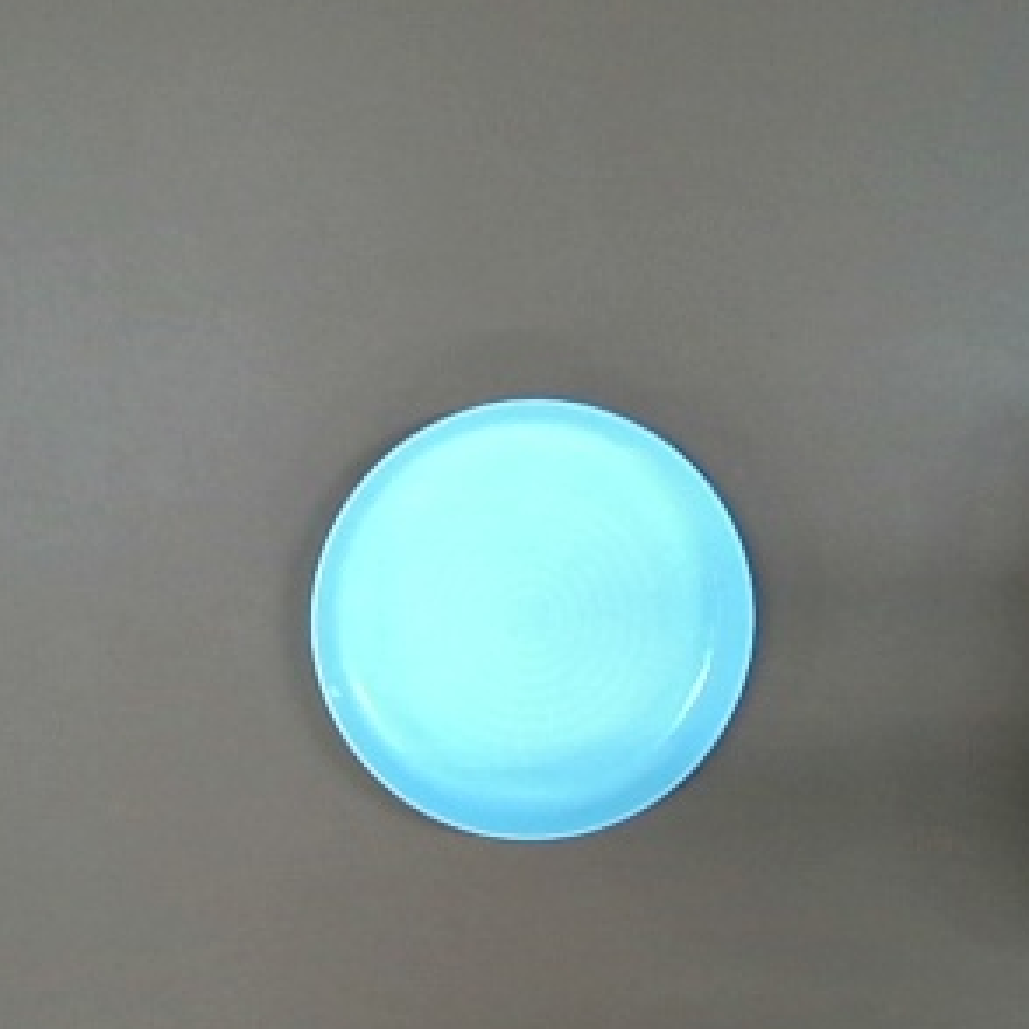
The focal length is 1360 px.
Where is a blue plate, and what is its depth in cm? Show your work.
Position in the image: (530, 617)
Edge pixels: (309, 621), (754, 621)
Size in pixels = 754 - 309 = 445 px
True size ≈ 18.7 cm
Distance from the camera = focal length × true size / size in pixels = 1360 × 18.7 / 445 = 57.2 cm
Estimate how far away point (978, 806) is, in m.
0.597
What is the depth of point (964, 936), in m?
0.604
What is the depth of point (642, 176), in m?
0.563
